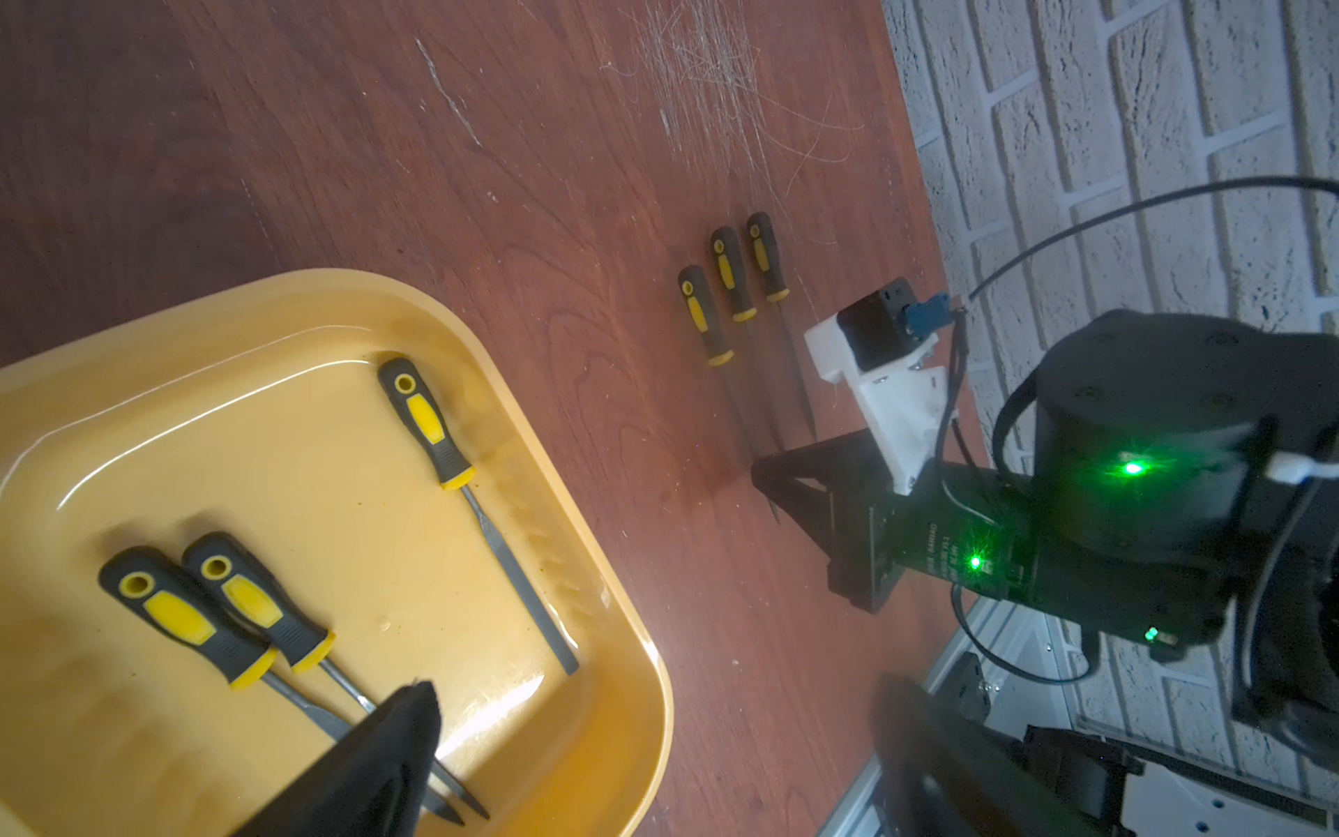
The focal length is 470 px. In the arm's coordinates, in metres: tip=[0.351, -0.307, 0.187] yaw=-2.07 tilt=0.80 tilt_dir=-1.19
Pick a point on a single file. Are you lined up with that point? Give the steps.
Single file: pixel (436, 429)
Spot straight below the gripper: (475, 572)
Gap right in the picture ≈ -0.023 m
Gap up in the picture ≈ 0.065 m
Picture right, in the arm's axes = (cos(yaw), sin(yaw)) = (cos(-2.07), sin(-2.07)) = (-0.479, -0.878)
Picture up, in the arm's axes = (-sin(yaw), cos(yaw)) = (0.878, -0.479)
Move = gap right × picture right + gap up × picture up = -0.023 × (-0.479, -0.878) + 0.065 × (0.878, -0.479) = (0.068, -0.011) m
New position = tip + move = (0.351, -0.307) + (0.068, -0.011) = (0.419, -0.318) m
Distance to move = √(0.068² + (-0.011)²) = 0.069 m
Lined up (within 0.02 m)? 0.069 ≥ 0.02, so no
